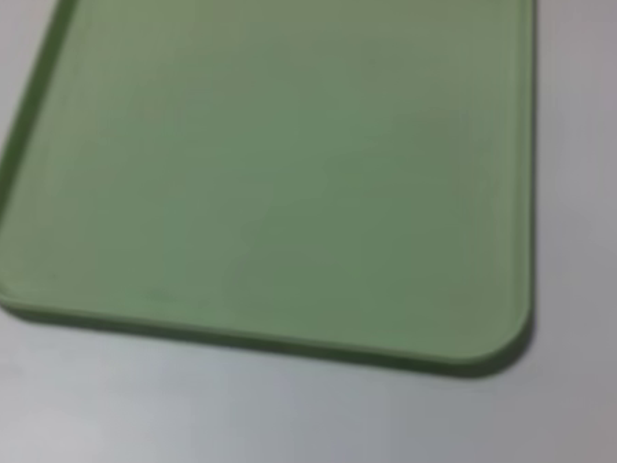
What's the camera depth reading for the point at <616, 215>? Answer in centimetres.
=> The point at <616, 215> sits 42.1 cm from the camera.
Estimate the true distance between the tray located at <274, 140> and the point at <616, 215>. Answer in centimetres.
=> The distance from the tray located at <274, 140> to the point at <616, 215> is 17.6 cm.
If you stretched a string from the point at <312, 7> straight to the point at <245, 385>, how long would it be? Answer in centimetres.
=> Between the point at <312, 7> and the point at <245, 385>, the distance is 23.9 cm.
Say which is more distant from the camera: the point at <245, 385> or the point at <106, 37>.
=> Of the point at <245, 385> and the point at <106, 37>, the one farther from the camera is the point at <106, 37>.
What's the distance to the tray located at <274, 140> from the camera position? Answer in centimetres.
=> The camera's distance to the tray located at <274, 140> comes out to 44.6 cm.
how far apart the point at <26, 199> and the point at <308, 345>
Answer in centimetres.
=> The distance separating the point at <26, 199> and the point at <308, 345> is roughly 16.6 cm.
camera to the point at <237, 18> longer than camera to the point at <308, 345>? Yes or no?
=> yes
